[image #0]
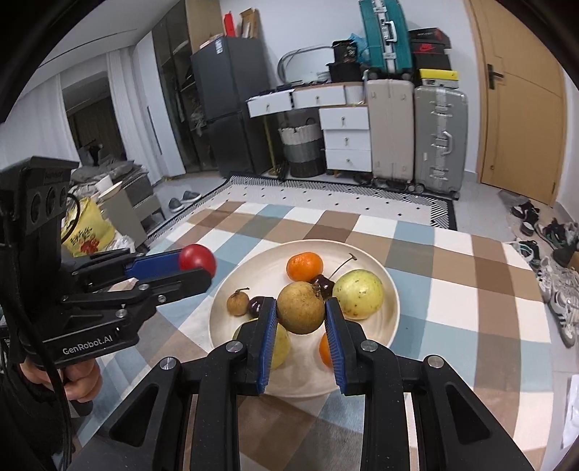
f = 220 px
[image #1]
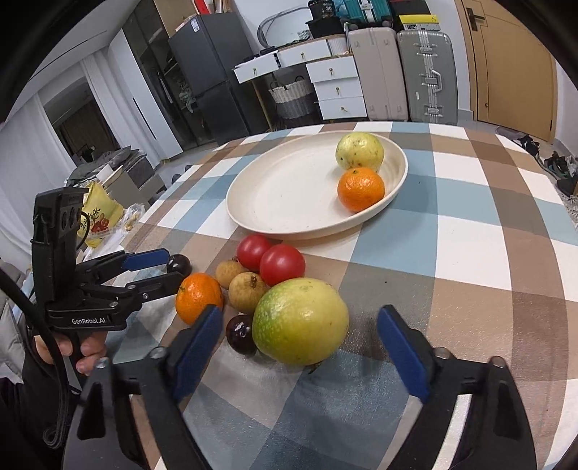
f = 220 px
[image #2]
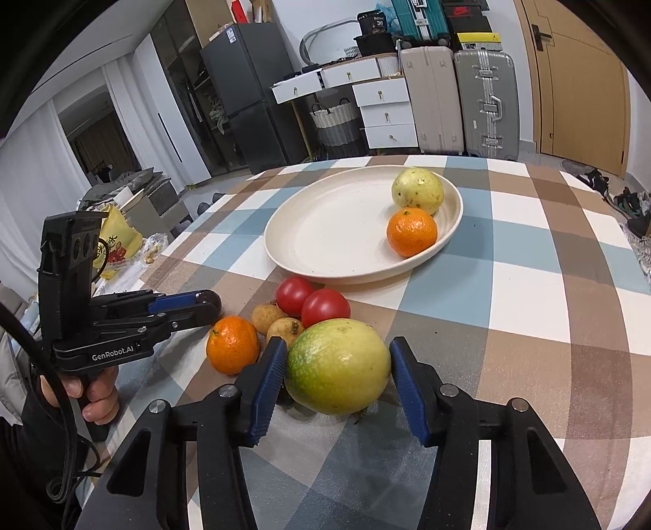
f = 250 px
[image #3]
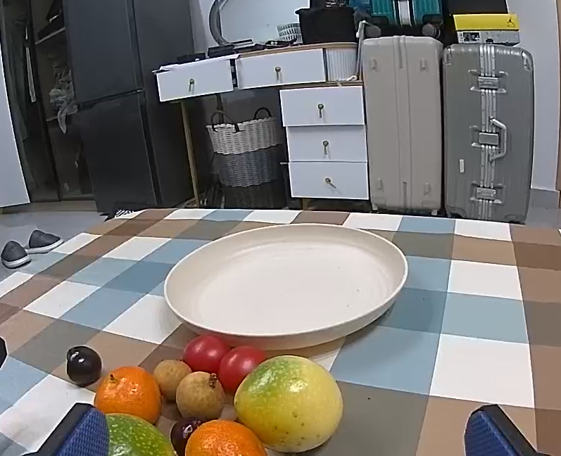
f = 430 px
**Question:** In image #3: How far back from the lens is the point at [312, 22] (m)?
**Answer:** About 1.773 meters.

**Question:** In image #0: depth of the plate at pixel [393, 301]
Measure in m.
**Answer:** About 0.212 meters.

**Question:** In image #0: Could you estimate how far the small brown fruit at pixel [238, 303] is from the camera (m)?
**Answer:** About 0.241 meters.

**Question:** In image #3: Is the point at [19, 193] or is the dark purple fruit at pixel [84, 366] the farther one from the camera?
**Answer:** The point at [19, 193].

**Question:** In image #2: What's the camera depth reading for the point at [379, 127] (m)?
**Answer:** About 1.512 meters.

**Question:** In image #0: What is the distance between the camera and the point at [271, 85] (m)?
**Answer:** About 1.795 meters.

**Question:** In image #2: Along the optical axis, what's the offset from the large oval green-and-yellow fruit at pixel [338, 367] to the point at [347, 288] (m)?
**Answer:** About 0.109 meters.

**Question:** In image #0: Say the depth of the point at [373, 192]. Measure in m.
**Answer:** About 1.558 meters.

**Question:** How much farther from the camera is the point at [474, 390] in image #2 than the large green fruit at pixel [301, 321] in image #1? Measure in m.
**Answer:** 0.021 meters.

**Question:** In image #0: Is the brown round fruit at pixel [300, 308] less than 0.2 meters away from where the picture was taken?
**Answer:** Yep.

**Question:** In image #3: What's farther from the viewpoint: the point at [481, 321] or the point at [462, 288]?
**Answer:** The point at [462, 288].

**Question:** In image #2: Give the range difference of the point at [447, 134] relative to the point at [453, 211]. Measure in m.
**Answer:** About 1.087 meters.

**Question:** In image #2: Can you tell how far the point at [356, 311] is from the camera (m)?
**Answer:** About 0.190 meters.

